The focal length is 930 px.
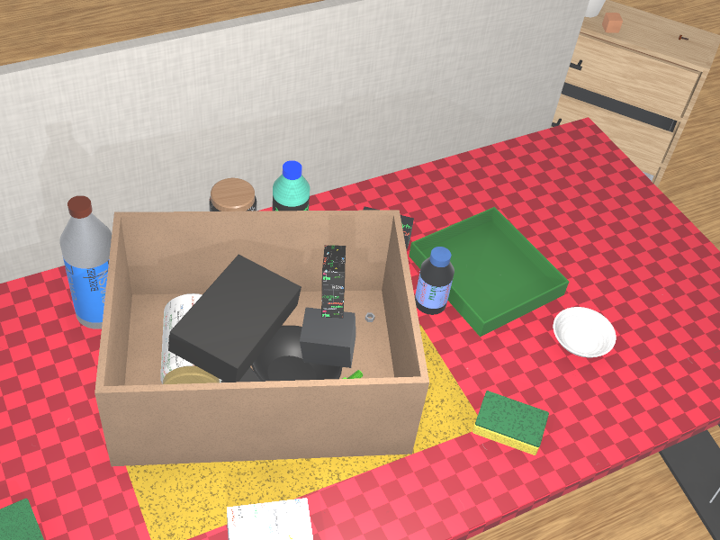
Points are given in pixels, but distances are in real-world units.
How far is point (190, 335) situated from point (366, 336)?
30.4 cm

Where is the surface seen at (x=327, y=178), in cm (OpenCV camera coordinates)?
(-6.1, -17.0, 173.8)

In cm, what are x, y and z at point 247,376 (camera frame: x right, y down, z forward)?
(-15.9, 15.1, 132.2)

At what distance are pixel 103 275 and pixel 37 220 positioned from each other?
267 mm

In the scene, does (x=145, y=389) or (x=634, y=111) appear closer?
(x=145, y=389)

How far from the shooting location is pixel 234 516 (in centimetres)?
112.4

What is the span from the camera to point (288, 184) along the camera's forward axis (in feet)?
4.712

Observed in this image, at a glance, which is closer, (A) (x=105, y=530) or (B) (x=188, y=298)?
(A) (x=105, y=530)

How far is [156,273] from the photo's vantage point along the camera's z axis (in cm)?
138.1

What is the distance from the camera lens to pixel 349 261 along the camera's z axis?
1.403 m

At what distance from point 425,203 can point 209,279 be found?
1.358ft

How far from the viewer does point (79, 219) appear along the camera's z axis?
4.032 ft

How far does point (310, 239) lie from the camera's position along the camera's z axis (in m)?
1.360

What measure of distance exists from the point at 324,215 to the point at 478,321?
0.289 m

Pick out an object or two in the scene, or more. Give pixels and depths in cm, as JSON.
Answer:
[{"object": "sponge", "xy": [510, 422], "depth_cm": 128.9}, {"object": "bowl", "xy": [584, 332], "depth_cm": 143.8}, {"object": "box", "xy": [333, 282], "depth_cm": 120.4}, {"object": "block", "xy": [328, 338], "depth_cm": 121.6}]

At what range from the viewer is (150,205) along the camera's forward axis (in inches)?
62.23

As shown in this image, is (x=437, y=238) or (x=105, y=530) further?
(x=437, y=238)

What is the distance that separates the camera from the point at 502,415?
129.6 cm
